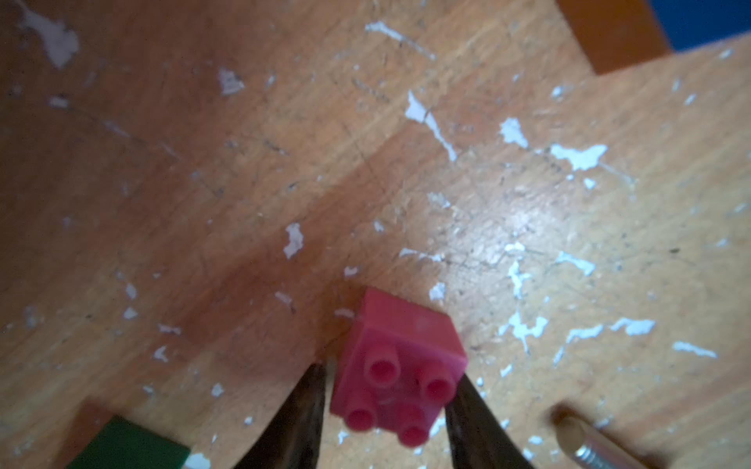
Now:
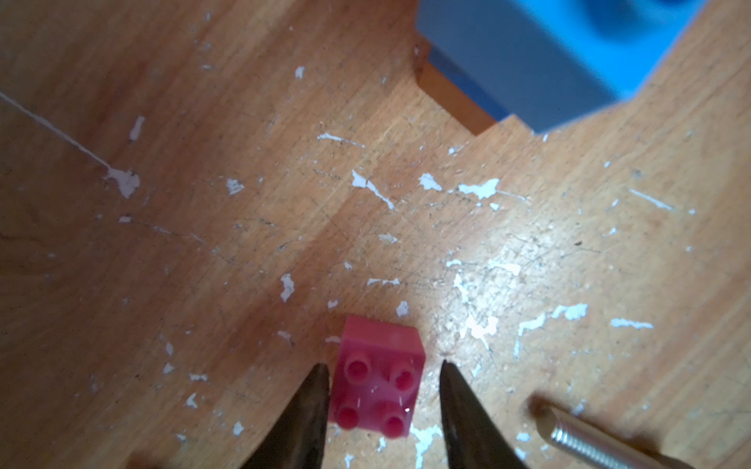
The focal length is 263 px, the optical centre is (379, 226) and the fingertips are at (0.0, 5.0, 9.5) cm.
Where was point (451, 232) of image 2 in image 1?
[523, 208]
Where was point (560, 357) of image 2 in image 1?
[603, 371]
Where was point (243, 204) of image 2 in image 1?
[241, 113]
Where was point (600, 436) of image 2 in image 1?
[617, 452]
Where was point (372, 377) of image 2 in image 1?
[400, 380]
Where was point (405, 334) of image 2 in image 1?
[440, 326]
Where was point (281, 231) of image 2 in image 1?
[293, 164]
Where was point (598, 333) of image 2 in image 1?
[654, 354]
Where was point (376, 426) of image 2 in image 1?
[394, 432]
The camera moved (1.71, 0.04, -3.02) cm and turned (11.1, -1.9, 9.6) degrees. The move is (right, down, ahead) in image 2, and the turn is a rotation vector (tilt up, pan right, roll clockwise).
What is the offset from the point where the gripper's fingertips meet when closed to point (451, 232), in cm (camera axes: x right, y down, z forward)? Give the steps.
Match in image 1: (523, 208)
Lens distortion: small
Corrected for the turn = (523, 208) rotated by (-11.1, 1.9, -9.6) degrees = (533, 234)
Parallax in x = 533 - 451 = 82 px
Pixels from centre = 533 - 379 = 154 px
Depth = (focal length · move right - pixels from centre · move ahead) / parallax = (263 · 1.71 - 154 · (-3.02)) / 82 = (449.73 - (-465.08)) / 82 = 914.81 / 82 = 11.2 cm
Right of the camera = (x - centre x) · depth / focal length = (451 - 379) · 11.2 / 263 = 3.1 cm
Down from the camera = (y - centre y) · depth / focal length = (232 - 226) · 11.2 / 263 = 0.3 cm
From the fingertips = (right, down, depth) - fingertips = (3.1, 0.3, 11.2) - (0.0, 5.0, 9.5) = (3.1, -4.7, 1.7) cm
Is that point where the fingertips would close? no
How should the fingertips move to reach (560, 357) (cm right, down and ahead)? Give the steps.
Match in image 1: (603, 371)
Lens distortion: small
Corrected for the turn = (603, 371) rotated by (-11.1, 1.9, -9.6) degrees = (678, 403)
Parallax in x = 678 - 560 = 118 px
Pixels from centre = 678 - 379 = 299 px
Depth = (focal length · move right - pixels from centre · move ahead) / parallax = (263 · 1.71 - 299 · (-3.02)) / 118 = (449.73 - (-902.98)) / 118 = 1352.71 / 118 = 11.5 cm
Right of the camera ≈ 7.9 cm
Down from the camera ≈ 5.3 cm
From the fingertips = (right, down, depth) - fingertips = (7.9, 5.3, 11.5) - (0.0, 5.0, 9.5) = (7.9, 0.3, 2.0) cm
Is that point where the fingertips would close? no
